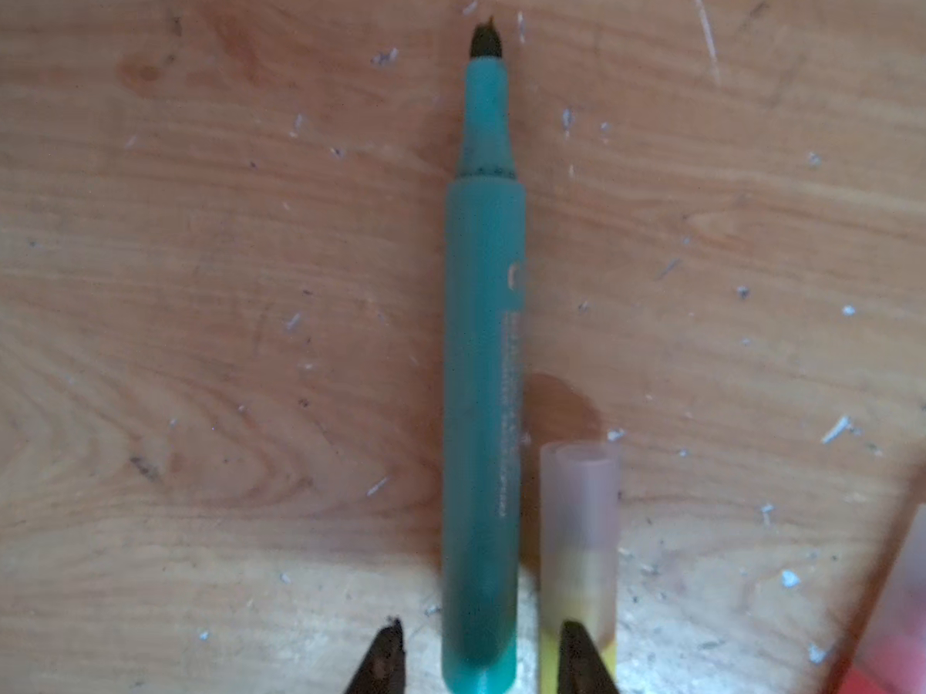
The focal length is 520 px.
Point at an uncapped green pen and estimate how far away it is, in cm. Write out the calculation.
Location: (483, 392)
Edge pixels: (443, 365), (521, 365)
Size in the image = 521 − 443 = 78 px
Real size ≈ 1.4 cm
Distance from the camera = focal length × real size ÷ size in the image = 520 × 1.4 ÷ 78 = 9.3 cm
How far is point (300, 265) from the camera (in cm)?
10.6
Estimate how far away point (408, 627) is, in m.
0.115
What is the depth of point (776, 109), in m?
0.101
